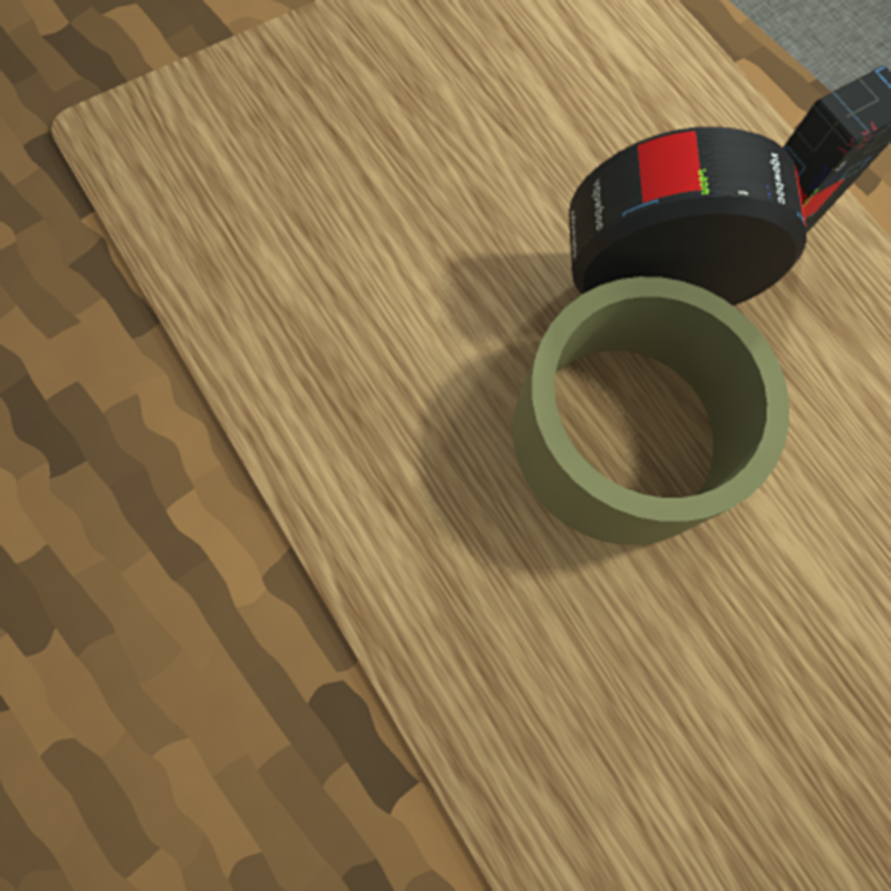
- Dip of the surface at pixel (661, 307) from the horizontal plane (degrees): 90°
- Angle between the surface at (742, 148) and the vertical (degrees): 82°
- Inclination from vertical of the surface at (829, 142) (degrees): 0°
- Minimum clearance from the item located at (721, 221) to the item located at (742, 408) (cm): 0.5 cm
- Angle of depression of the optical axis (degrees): 73°
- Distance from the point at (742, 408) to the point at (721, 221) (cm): 7.2 cm
